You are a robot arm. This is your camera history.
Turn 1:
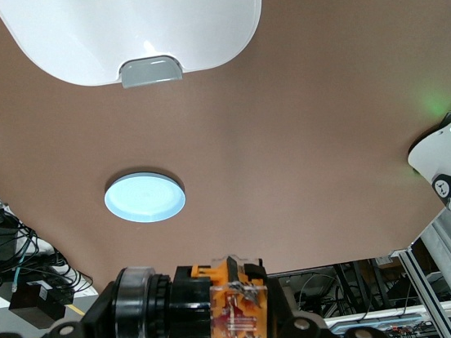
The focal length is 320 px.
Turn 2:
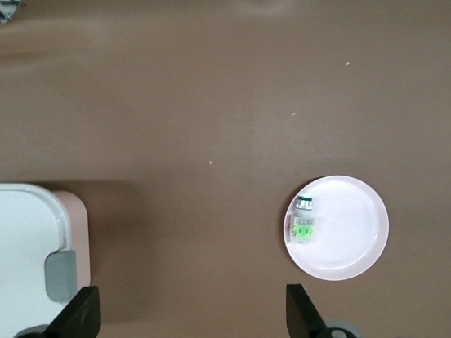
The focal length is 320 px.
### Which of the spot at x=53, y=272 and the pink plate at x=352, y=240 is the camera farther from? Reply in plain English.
The pink plate at x=352, y=240 is farther.

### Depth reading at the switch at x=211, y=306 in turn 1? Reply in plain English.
131mm, roughly.

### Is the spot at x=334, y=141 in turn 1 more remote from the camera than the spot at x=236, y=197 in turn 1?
no

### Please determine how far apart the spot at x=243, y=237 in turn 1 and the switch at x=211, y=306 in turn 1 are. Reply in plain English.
About 845mm apart.

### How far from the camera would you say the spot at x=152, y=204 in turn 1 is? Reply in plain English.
The depth is 765mm.

